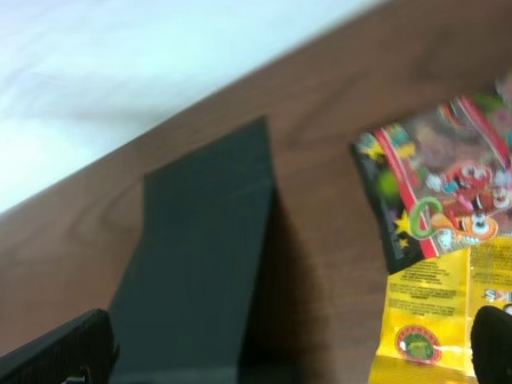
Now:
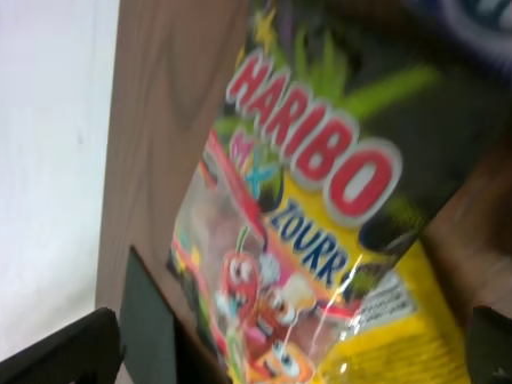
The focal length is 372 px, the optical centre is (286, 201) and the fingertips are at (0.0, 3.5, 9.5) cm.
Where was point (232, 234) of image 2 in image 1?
[472, 154]
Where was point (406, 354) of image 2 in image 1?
out of view
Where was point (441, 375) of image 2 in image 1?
out of view
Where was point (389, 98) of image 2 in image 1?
out of view
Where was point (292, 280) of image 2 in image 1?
out of view
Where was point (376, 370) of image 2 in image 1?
out of view
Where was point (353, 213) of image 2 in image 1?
out of view
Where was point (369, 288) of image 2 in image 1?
out of view
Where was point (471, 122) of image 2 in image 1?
out of view
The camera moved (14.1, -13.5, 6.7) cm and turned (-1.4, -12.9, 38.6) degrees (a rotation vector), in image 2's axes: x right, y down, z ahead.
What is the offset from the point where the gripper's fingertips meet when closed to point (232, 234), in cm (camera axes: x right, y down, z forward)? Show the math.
Same point in image 1: (472, 154)
Lens distortion: small
Corrected for the turn = (472, 154) rotated by (1.4, 12.9, -38.6) degrees = (498, -12)
Shift in x = 498 − 232 = 266 px
Pixels from centre = 498 − 286 = 212 px
Depth = (focal length × move right − pixels from centre × move ahead) ÷ shift = (372 × 14.1 − 212 × 6.7) ÷ 266 = (5245.2 − 1420.4) ÷ 266 = 3824.8 ÷ 266 = 14.4 cm
Right of the camera = (x − centre x) × depth ÷ focal length = (232 − 286) × 14.4 ÷ 372 = -2.1 cm
Down from the camera = (y − centre y) × depth ÷ focal length = (234 − 201) × 14.4 ÷ 372 = 1.3 cm
From the fingertips = (right, down, depth) − fingertips = (-2.1, 1.3, 14.4) − (0.0, 3.5, 9.5) = (-2.1, -2.2, 4.9) cm
Would closing now pinch that exact spot? no
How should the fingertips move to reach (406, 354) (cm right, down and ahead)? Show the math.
Same point in image 1: out of view, so can't triangulate
Estimated depth ≈ 11.2 cm
Right of the camera = (x − centre x) × depth ÷ focal length = (406 − 286) × 11.2 ÷ 372 = 3.6 cm
Down from the camera = (y − centre y) × depth ÷ focal length = (354 − 201) × 11.2 ÷ 372 = 4.6 cm
From the fingertips = (right, down, depth) − fingertips = (3.6, 4.6, 11.2) − (0.0, 3.5, 9.5) = (3.6, 1.1, 1.7) cm
Would closing now pinch that exact spot? maybe
